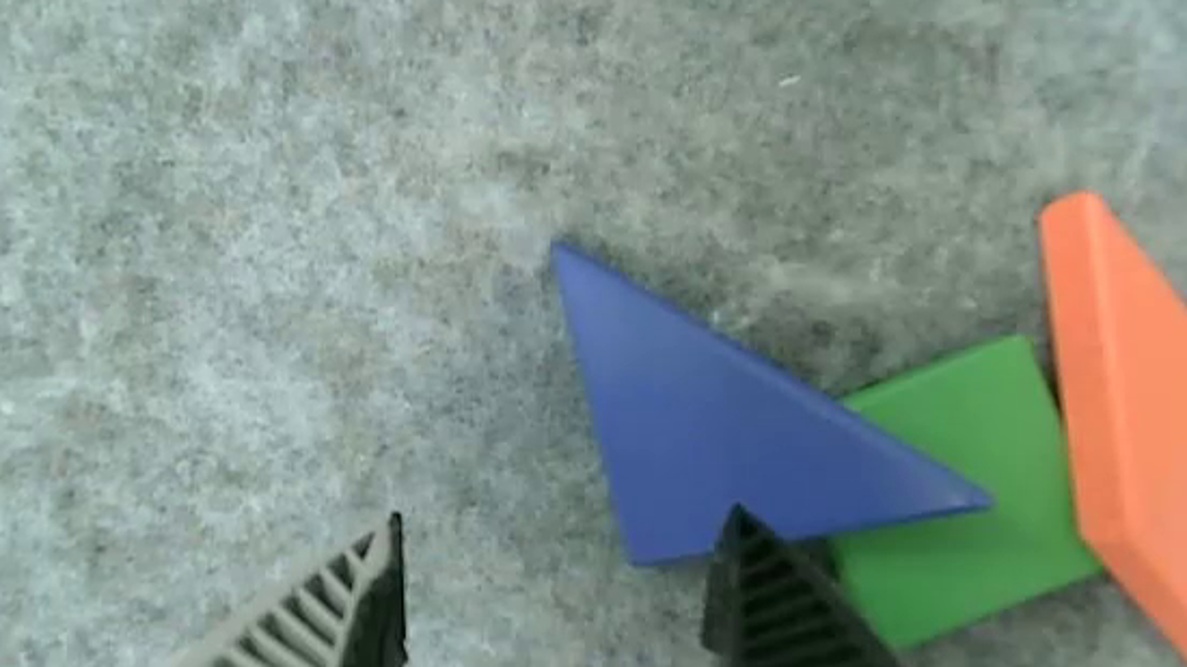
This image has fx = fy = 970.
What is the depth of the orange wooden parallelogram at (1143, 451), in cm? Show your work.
Physical size: about 5.9 cm
Endpoints: (1114, 219), (1166, 636)
Apparent size = sqrt((1166 - 1114)^2 + (636 - 219)^2) = 420 px
Distance from the camera = focal length * physical size / apparent size = 970 * 5.9 / 420 = 13.6 cm
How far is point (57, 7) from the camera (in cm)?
15.0
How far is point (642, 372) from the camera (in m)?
0.136
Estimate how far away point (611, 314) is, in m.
0.138
